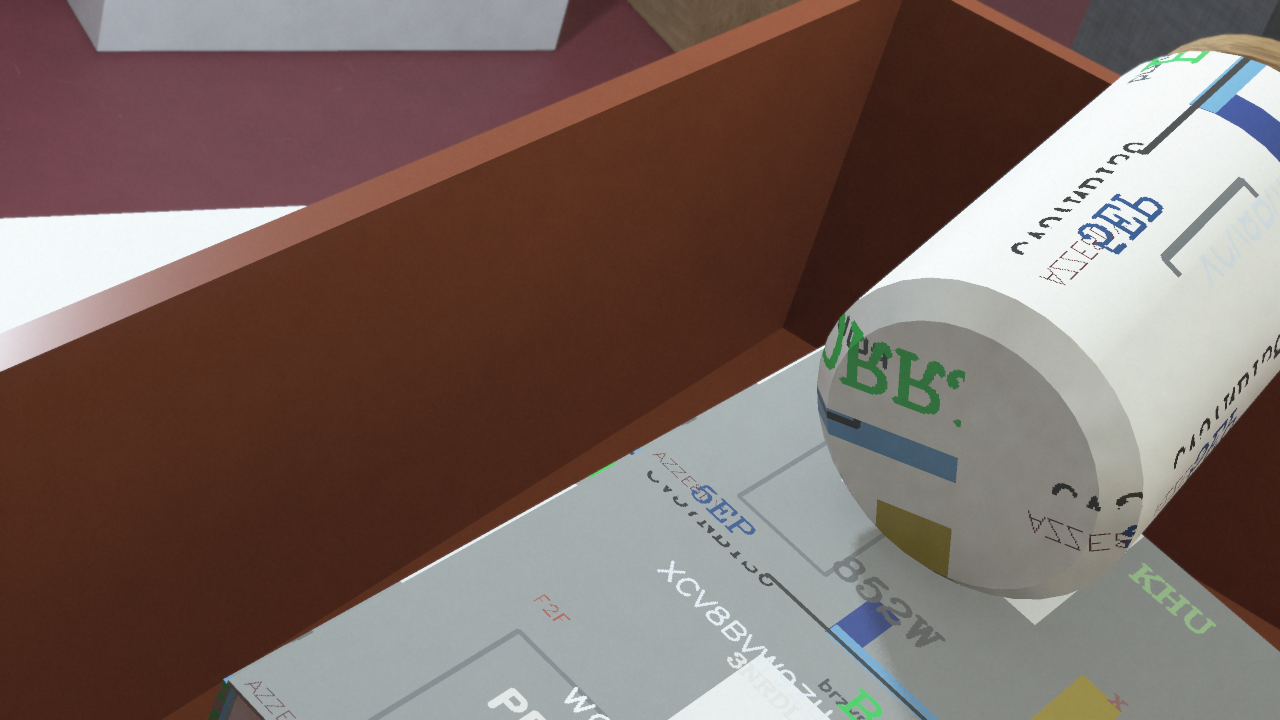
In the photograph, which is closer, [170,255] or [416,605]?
[416,605]

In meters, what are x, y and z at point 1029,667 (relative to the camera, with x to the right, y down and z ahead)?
(0.077, 0.061, 0.441)

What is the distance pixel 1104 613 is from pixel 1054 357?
0.082 m

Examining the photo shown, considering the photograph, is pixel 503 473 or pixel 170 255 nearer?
pixel 503 473

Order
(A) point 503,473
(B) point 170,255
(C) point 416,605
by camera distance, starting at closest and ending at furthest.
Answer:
(C) point 416,605
(A) point 503,473
(B) point 170,255

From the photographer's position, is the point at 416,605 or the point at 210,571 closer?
the point at 416,605

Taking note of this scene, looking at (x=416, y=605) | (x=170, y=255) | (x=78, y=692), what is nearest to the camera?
(x=416, y=605)

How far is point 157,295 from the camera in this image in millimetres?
387

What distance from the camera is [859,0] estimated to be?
0.579 meters

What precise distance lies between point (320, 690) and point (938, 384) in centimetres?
12.9

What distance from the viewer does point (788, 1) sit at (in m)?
2.610

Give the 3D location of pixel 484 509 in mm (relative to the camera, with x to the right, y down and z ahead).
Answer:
(-39, 37, 550)

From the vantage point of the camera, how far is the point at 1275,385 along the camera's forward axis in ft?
1.905

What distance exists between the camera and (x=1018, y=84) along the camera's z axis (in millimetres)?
593

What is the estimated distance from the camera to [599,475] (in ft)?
1.432

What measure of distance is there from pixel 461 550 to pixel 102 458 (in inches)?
2.63

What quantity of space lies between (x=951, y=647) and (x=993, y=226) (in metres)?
0.083

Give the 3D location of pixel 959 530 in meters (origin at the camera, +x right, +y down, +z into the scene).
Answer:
(0.062, 0.033, 0.432)

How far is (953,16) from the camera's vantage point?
0.597m

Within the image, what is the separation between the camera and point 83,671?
0.430 m

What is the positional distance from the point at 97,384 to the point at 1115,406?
0.595ft

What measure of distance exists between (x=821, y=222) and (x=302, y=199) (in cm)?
152.2

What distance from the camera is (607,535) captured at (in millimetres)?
425
